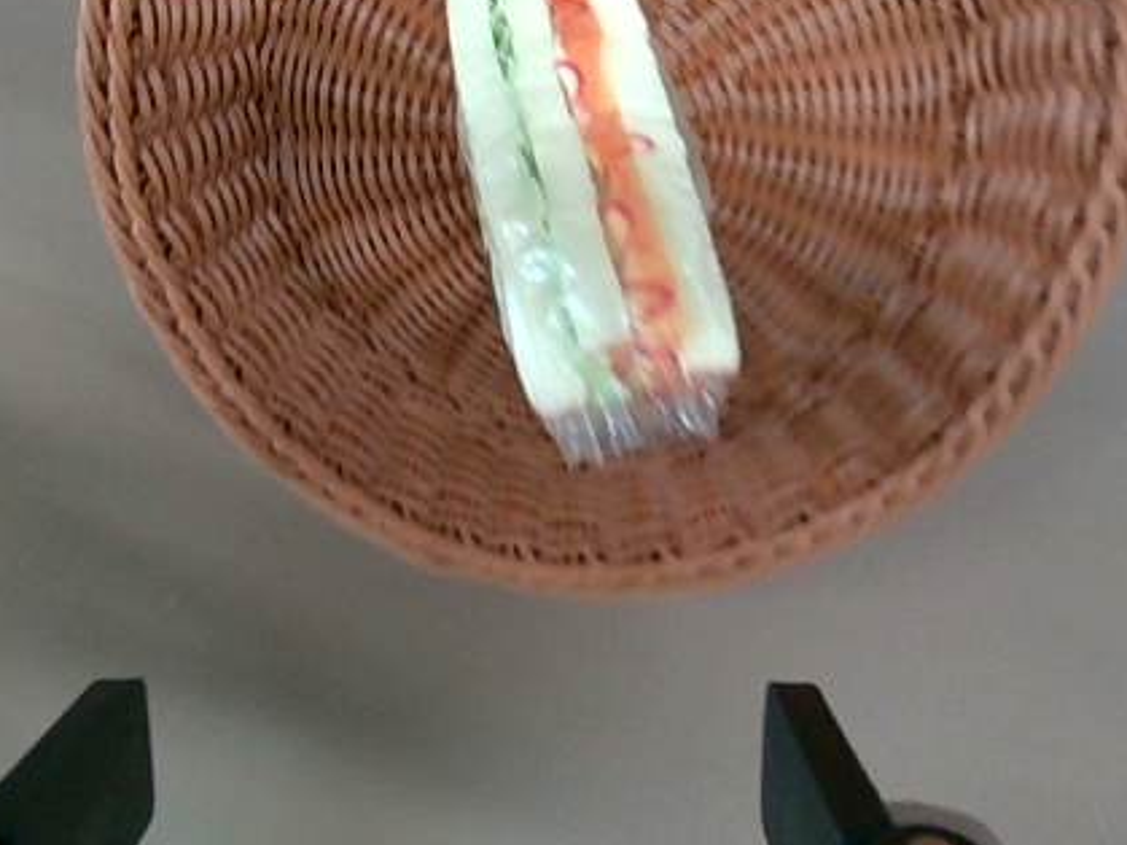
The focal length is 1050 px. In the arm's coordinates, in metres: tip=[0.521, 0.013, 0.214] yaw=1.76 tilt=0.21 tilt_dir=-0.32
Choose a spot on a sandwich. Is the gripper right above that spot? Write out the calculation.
Sandwich: pixel (585, 178)
Where the gripper would land: (564, 309)
Gap right in the image ≈ 0.013 m
Gap up in the image ≈ 0.062 m
Image right, in the arm's axes = (cos(yaw), sin(yaw)) = (cos(1.76), sin(1.76)) = (-0.188, 0.982)
Image up, in the arm's axes = (-sin(yaw), cos(yaw)) = (-0.982, -0.188)
Move = gap right × image right + gap up × image up = 0.013 × (-0.188, 0.982) + 0.062 × (-0.982, -0.188) = (-0.063, 0.001) m
Goal = tip + move = (0.521, 0.013) + (-0.063, 0.001) = (0.458, 0.014) m
Distance to move = √((-0.063)² + 0.001²) = 0.063 m
Lined up (within 0.02 m)? 0.063 ≥ 0.02, so no
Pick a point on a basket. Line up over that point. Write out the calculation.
Basket: pixel (240, 353)
Where the gripper would land: (564, 309)
Gap right in the image ≈ -0.097 m
Gap up in the image ≈ -0.002 m
Image right, in the arm's axes = (cos(yaw), sin(yaw)) = (cos(1.76), sin(1.76)) = (-0.188, 0.982)
Image up, in the arm's axes = (-sin(yaw), cos(yaw)) = (-0.982, -0.188)
Move = gap right × image right + gap up × image up = -0.097 × (-0.188, 0.982) + (-0.002) × (-0.982, -0.188) = (0.020, -0.095) m
Goal = tip + move = (0.521, 0.013) + (0.020, -0.095) = (0.541, -0.082) m
Distance to move = √(0.020² + (-0.095)²) = 0.097 m
Lined up before moving (within 0.02 m)? 0.097 ≥ 0.02, so no
